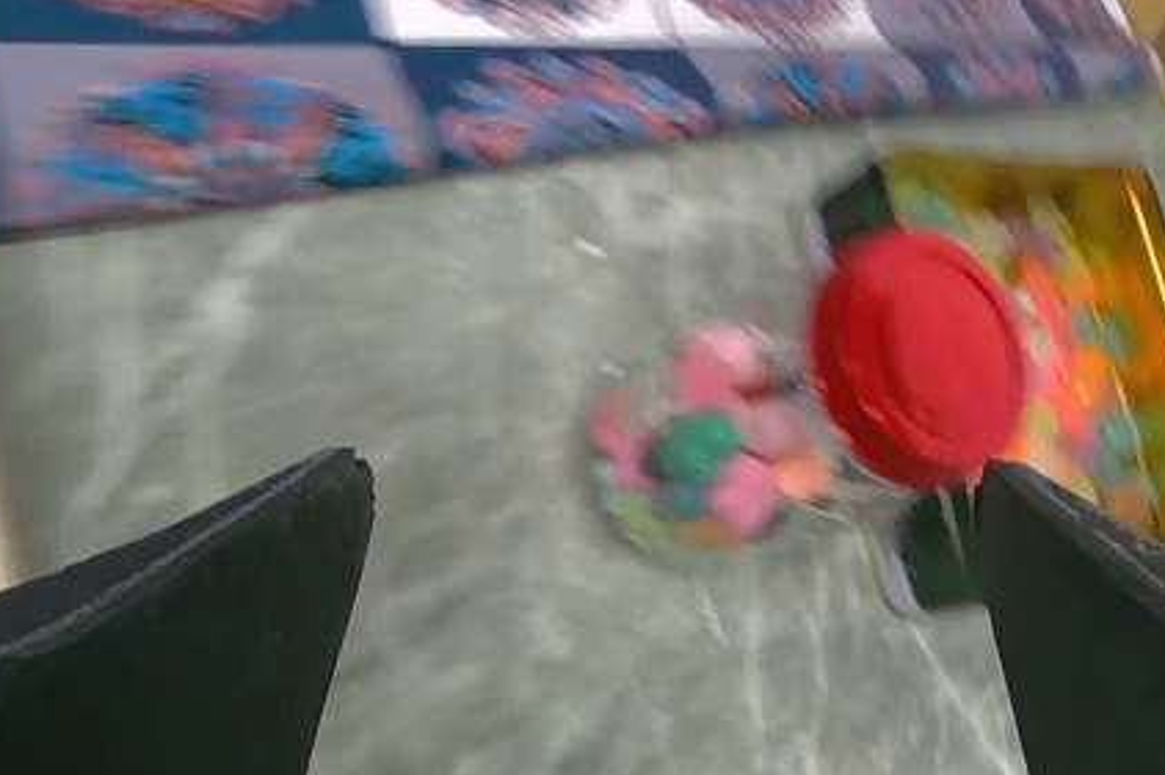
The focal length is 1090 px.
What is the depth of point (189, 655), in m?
0.10
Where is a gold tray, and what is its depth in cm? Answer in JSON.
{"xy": [1133, 288], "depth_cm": 50.2}
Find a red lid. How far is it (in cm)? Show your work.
Position in the image: (917, 357)
Edges: (875, 236), (957, 482)
Size in the image = √((957 − 875)² + (482 − 236)²) = 259 px
Physical size ≈ 6.3 cm
Distance from the camera = focal length × physical size ÷ size in the image = 1090 × 6.3 ÷ 259 = 26.5 cm
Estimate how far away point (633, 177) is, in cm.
39.7
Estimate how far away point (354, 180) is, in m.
0.33
